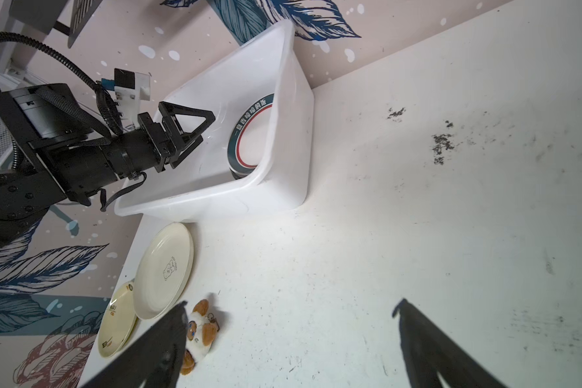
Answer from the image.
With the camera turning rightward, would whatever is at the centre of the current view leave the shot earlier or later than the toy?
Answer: Later.
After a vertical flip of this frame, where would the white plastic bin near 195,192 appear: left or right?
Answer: Left.
